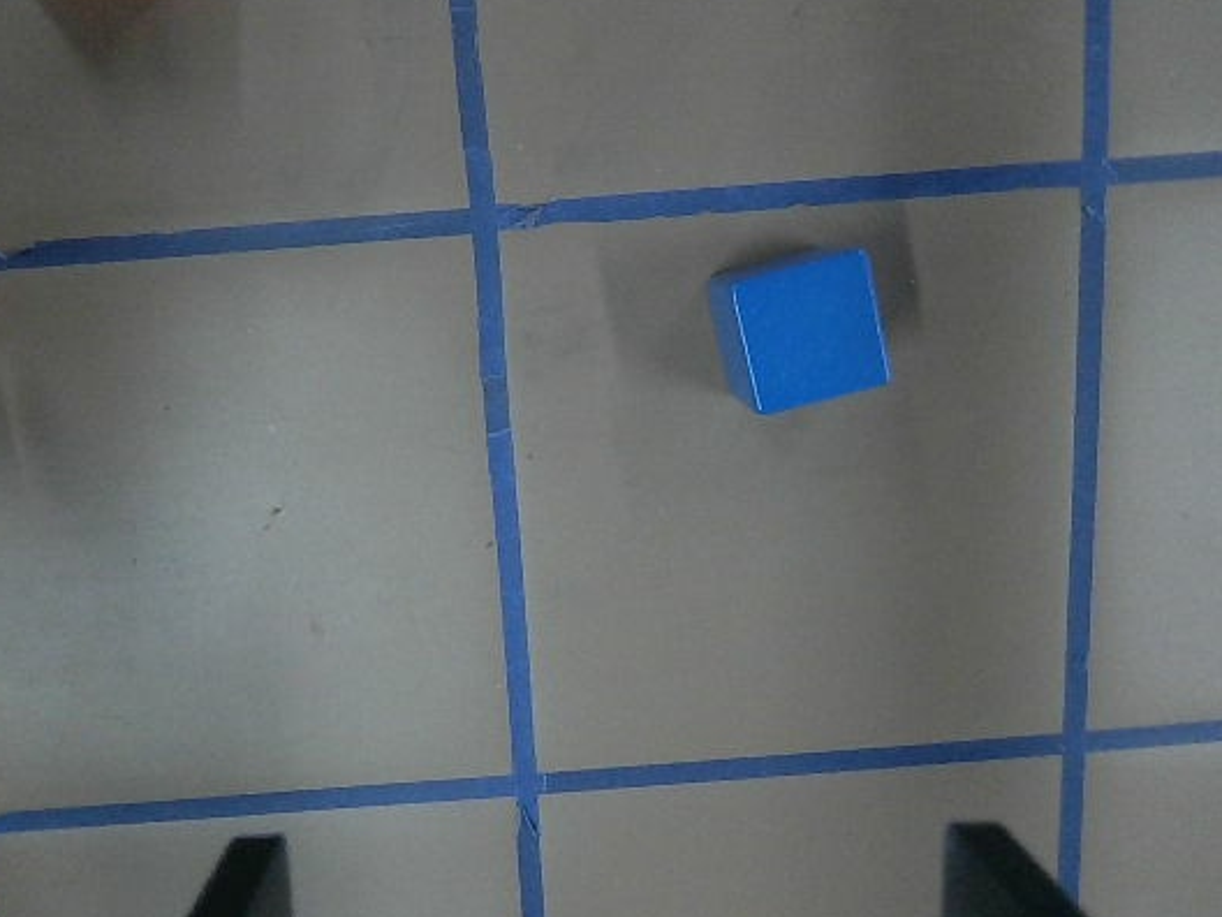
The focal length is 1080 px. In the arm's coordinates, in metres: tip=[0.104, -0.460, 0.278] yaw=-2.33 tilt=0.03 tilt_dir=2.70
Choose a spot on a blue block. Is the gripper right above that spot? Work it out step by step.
Blue block: pixel (797, 332)
Spot straight below the gripper: (555, 511)
Gap right in the image ≈ 0.085 m
Gap up in the image ≈ 0.072 m
Image right, in the arm's axes = (cos(yaw), sin(yaw)) = (cos(-2.33), sin(-2.33)) = (-0.688, -0.725)
Image up, in the arm's axes = (-sin(yaw), cos(yaw)) = (0.725, -0.688)
Move = gap right * image right + gap up * image up = 0.085 * (-0.688, -0.725) + 0.072 * (0.725, -0.688) = (-0.006, -0.111) m
Target = tip + move = (0.104, -0.460) + (-0.006, -0.111) = (0.098, -0.571) m
Distance to move = sqrt((-0.006)^2 + (-0.111)^2) = 0.111 m
Lined up (within 0.02 m)? 0.111 >= 0.02, so no
